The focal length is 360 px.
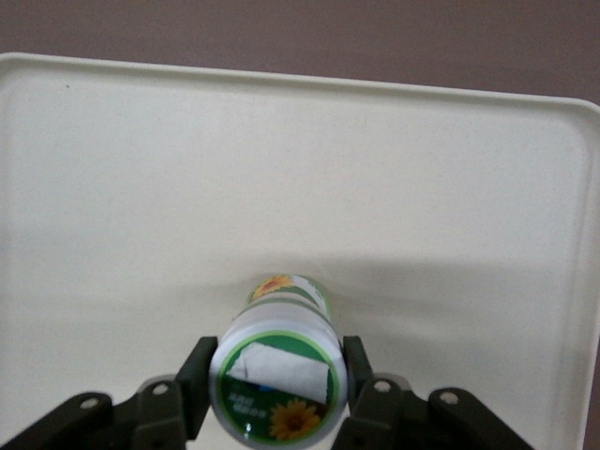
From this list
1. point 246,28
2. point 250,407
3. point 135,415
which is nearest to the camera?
point 135,415

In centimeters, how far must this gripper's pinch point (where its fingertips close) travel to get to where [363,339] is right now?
8.9

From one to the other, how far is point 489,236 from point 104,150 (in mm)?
244

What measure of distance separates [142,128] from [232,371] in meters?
0.163

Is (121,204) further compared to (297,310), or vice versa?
(121,204)

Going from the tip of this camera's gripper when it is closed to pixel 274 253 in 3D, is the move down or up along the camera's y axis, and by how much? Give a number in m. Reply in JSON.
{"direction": "up", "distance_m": 0.036}

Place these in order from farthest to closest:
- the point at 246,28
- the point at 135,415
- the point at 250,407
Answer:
the point at 246,28 > the point at 250,407 > the point at 135,415

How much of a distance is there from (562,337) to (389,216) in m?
0.134

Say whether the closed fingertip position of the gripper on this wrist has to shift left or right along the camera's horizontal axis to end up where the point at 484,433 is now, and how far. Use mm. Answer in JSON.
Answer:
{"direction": "right", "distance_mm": 52}

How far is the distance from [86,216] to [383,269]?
0.622ft

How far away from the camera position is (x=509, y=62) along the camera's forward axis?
21.5cm

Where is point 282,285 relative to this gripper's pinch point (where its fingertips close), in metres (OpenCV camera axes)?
(-0.002, -0.022, 0.035)

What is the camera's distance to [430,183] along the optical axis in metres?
0.220

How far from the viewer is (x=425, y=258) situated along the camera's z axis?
8.79 inches

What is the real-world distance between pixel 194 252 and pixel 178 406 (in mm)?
136

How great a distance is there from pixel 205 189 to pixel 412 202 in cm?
12.8

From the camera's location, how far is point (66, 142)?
22.3 cm

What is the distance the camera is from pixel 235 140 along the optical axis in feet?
0.724

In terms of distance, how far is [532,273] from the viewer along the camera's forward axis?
8.75 inches

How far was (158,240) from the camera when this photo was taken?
8.91 inches

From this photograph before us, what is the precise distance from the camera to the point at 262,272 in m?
0.226

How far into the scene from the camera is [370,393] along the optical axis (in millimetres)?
101

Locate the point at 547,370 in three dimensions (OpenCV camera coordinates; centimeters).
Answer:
(15.4, 9.2, 22.6)

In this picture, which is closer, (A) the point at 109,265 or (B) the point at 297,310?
(B) the point at 297,310

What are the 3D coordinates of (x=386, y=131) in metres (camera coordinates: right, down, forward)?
(0.050, -0.057, 0.218)

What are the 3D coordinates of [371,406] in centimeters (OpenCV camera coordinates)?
(1.8, 4.8, 9.5)
